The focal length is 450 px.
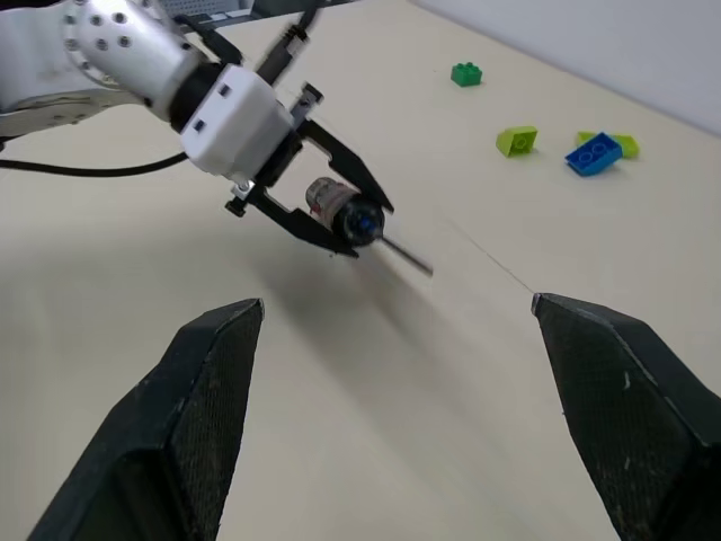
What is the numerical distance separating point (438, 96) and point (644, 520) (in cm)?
60.2

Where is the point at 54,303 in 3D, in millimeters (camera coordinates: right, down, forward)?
(-230, 24, 336)

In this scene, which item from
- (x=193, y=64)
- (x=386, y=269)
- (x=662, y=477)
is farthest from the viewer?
(x=386, y=269)

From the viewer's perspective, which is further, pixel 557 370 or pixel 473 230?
pixel 473 230

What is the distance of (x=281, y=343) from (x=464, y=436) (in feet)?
0.449

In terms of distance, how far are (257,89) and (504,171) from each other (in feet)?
1.100

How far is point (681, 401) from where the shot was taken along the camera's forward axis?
60mm

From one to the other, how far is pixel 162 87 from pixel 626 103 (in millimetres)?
611

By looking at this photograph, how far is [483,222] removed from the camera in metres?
0.416

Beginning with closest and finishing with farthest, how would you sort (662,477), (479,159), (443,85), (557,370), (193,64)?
(662,477), (557,370), (193,64), (479,159), (443,85)

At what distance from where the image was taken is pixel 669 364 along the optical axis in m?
0.066

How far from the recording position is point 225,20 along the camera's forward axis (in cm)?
119.5

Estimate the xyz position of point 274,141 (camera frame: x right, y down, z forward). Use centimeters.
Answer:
(-4.4, -7.2, 24.4)

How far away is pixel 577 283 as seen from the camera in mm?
364

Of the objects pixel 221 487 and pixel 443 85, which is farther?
pixel 443 85

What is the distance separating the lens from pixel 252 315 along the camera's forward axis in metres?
0.095

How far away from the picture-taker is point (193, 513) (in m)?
0.063

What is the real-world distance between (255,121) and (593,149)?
1.314 ft

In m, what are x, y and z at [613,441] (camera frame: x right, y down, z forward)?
(0.042, 0.027, 0.071)

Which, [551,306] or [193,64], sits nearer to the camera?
[551,306]

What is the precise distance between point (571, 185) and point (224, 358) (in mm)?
469

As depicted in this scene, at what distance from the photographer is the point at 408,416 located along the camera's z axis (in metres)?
0.279

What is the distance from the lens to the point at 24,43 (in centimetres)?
23.0
